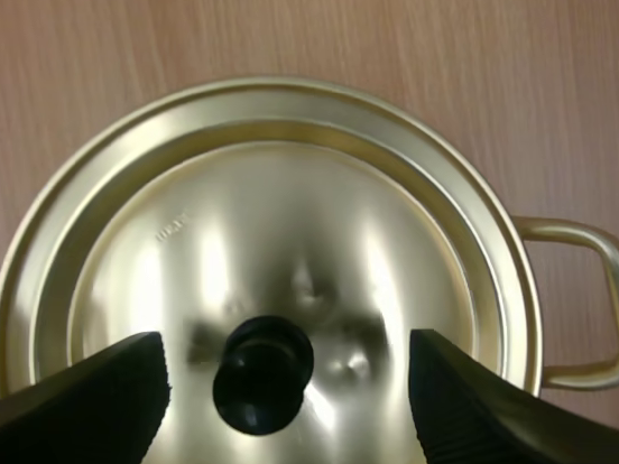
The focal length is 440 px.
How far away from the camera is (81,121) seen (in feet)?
0.694

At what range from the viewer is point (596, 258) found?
0.207m

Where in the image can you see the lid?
(305,225)

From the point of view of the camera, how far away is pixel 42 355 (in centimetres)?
13.8

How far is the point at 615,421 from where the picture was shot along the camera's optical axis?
0.677ft

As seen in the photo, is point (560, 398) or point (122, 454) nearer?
point (122, 454)

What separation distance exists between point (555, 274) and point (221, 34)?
0.654 feet

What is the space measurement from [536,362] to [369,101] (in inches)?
3.93

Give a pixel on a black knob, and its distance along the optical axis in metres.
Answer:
(261, 374), 0.113 metres

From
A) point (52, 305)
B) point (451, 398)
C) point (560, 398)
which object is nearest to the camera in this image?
point (451, 398)

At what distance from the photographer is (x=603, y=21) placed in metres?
0.207

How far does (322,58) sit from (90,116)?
0.372 feet

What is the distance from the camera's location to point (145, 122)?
0.136m

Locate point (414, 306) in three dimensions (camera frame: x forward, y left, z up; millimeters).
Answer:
(143, -35, -25)

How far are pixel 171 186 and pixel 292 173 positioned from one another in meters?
0.039

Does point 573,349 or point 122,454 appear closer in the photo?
point 122,454

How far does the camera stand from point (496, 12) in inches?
8.20

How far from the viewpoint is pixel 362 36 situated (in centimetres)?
20.9

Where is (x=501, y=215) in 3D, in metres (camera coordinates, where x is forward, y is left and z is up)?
(0.138, -0.062, 0.005)
